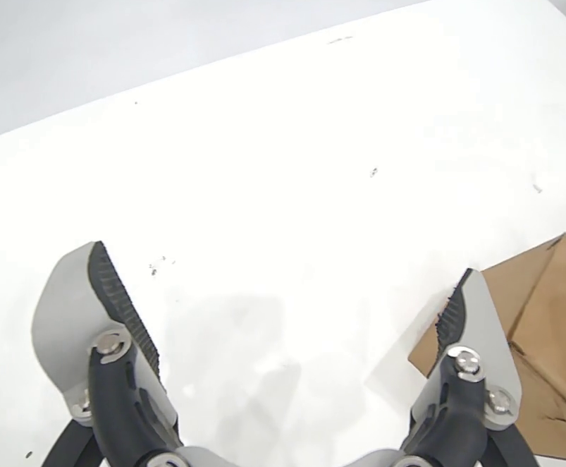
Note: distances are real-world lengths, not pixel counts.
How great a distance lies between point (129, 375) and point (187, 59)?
1.276 metres

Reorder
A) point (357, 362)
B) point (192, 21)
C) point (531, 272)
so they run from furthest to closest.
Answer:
point (192, 21) → point (357, 362) → point (531, 272)

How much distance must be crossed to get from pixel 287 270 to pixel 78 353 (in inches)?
6.09

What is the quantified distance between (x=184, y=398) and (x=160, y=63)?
1.187 metres

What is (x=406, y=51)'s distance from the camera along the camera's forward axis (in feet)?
1.105

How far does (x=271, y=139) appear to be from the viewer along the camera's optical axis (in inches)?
10.30

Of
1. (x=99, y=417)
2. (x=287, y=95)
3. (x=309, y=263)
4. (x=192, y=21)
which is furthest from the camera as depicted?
(x=192, y=21)

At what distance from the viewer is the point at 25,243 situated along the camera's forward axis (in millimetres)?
196

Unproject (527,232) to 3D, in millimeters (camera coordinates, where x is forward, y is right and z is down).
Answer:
(272, 203, -1)

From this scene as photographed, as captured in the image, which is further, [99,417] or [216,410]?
[216,410]

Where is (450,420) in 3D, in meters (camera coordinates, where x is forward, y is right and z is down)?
(0.067, 0.036, 0.039)

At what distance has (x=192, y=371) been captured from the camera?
18.4 cm

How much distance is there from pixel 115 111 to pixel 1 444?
0.701 ft

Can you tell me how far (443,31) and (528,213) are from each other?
21.7 centimetres

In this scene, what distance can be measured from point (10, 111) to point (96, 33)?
38.9 centimetres

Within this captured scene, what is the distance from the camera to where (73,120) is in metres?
0.237

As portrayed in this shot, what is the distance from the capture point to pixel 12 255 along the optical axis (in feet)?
0.630

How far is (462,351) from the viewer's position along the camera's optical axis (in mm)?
83

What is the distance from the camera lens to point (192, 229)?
220 mm

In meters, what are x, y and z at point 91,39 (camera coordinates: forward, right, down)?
(1.100, -0.614, -0.624)

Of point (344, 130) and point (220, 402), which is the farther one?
point (344, 130)

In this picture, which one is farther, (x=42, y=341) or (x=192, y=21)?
(x=192, y=21)

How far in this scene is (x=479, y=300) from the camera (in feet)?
0.325
